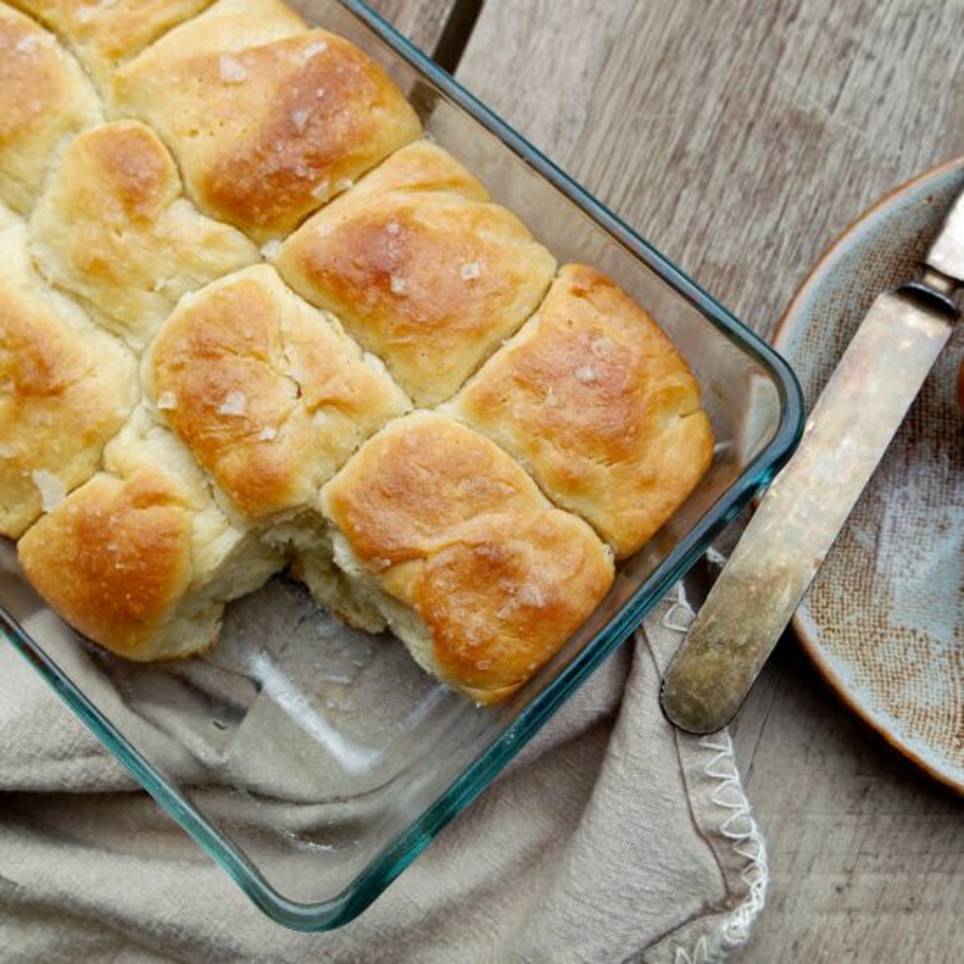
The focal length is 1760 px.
the dinner roll at (461, 552) distance from viewpoint (millimetres) ... 493
Euclidean distance the golden brown roll at (596, 409) to the spot at (148, 246) (millimetres) ... 137
the dinner roll at (461, 552) → the spot at (824, 602) length (millimetres) ... 140
depth to the spot at (901, 563) (millimetres) ... 580
camera-to-golden brown roll at (596, 409) distance (millimetres) ... 499
depth to the spot at (824, 602) (millimetres) ... 569
